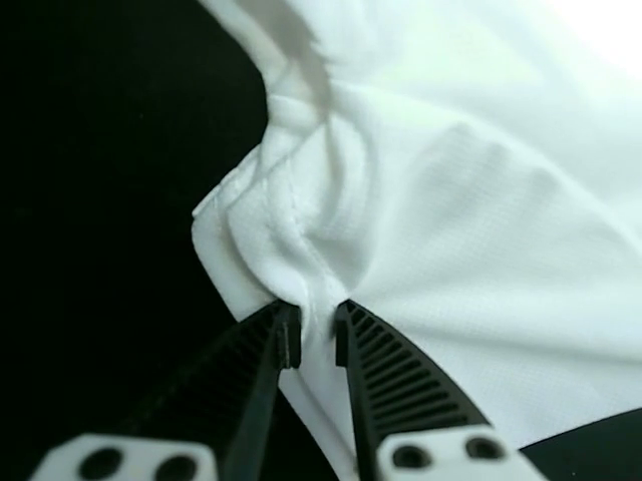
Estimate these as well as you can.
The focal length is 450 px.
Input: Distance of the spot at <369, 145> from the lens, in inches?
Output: 5.3 inches
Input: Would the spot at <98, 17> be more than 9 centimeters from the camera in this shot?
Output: yes
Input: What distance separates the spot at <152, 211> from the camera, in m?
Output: 0.140 meters
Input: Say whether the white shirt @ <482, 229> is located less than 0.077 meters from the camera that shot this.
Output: no
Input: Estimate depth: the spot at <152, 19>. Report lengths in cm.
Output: 12.8 centimeters
